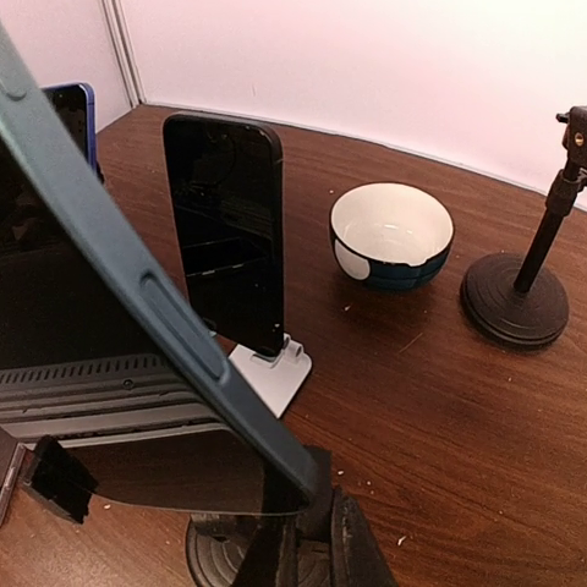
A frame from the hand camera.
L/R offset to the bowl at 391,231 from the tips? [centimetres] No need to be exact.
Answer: 8 cm right
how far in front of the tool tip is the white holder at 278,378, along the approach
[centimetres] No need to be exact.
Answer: ~21 cm
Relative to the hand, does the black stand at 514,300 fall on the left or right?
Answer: Right
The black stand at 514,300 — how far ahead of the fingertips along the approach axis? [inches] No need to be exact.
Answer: ~10 in
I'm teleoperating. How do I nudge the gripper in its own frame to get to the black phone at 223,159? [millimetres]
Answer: 42 mm left, 68 mm up, 137 mm forward
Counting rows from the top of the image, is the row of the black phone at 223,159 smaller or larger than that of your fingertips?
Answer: Smaller
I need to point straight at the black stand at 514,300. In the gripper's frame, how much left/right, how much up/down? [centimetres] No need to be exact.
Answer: 19 cm right, 6 cm down
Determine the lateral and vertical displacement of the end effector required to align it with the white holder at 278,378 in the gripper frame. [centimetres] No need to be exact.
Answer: 3 cm left, 11 cm down
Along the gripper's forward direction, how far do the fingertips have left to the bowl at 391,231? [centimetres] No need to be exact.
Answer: ~33 cm
